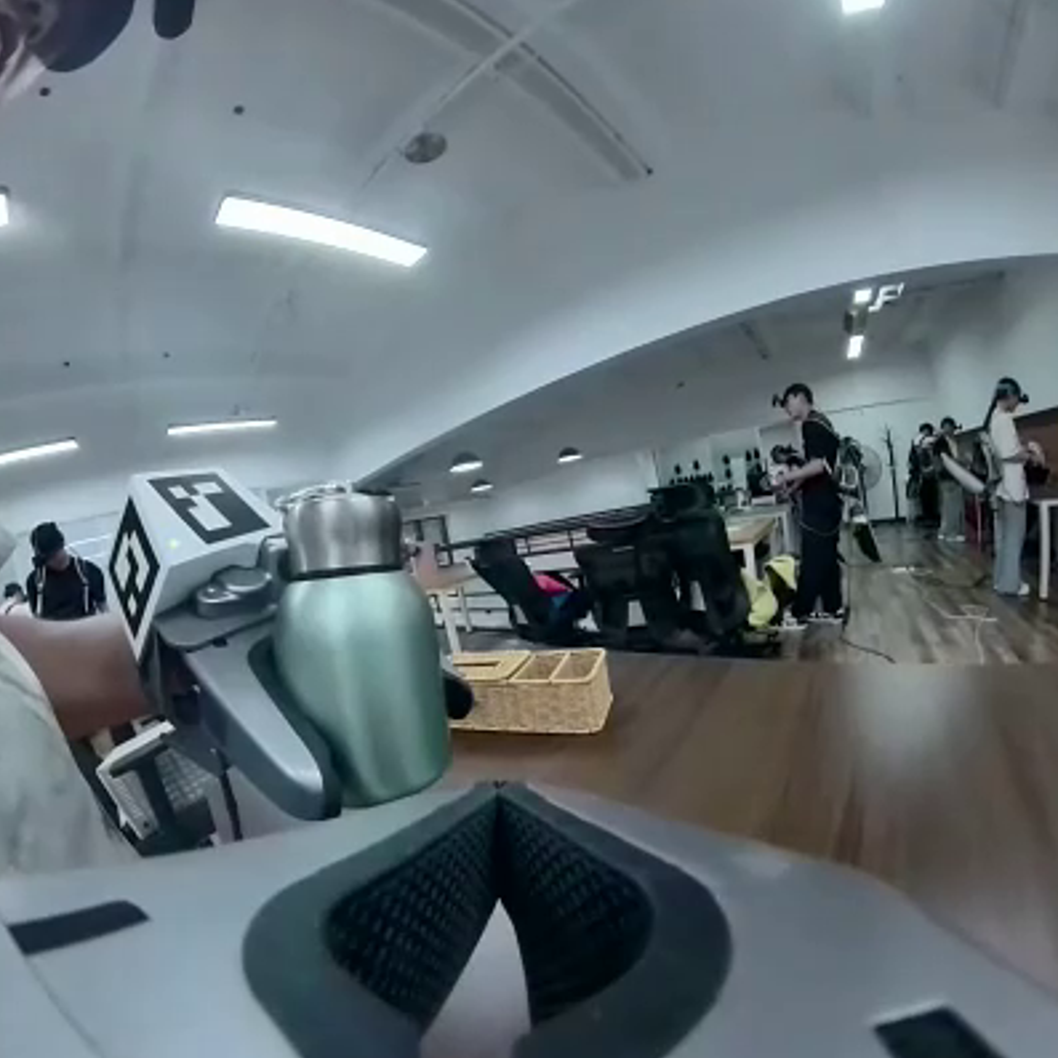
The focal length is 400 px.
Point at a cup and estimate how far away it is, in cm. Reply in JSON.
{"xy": [355, 672], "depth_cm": 14.7}
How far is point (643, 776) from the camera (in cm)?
45.7
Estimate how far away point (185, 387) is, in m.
3.858
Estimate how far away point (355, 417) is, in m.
5.068
